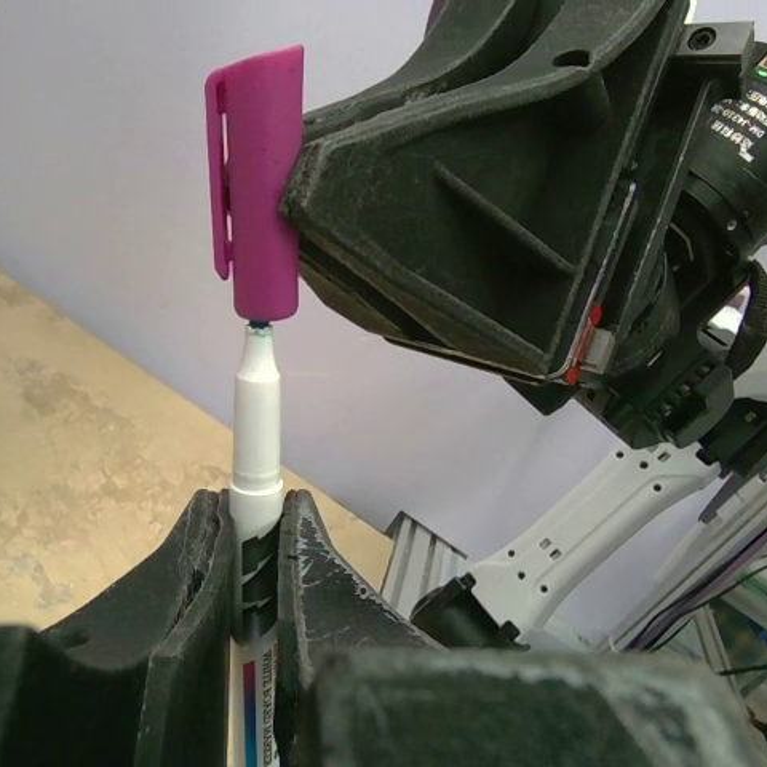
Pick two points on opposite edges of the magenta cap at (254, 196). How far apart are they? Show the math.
Actual size ≈ 3.9 cm
Endpoints: (254, 56), (254, 320)
Apparent size = 320 - 56 = 264 px
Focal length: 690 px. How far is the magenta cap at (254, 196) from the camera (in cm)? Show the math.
Distance from the camera = focal length × actual size / apparent size = 690 × 3.9 / 264 = 10.2 cm
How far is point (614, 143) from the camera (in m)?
0.154
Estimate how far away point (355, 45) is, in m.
0.704
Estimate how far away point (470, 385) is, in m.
0.788
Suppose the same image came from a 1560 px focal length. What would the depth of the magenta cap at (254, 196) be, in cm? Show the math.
Distance from the camera = focal length × actual size / apparent size = 1560 × 3.9 / 264 = 23.0 cm
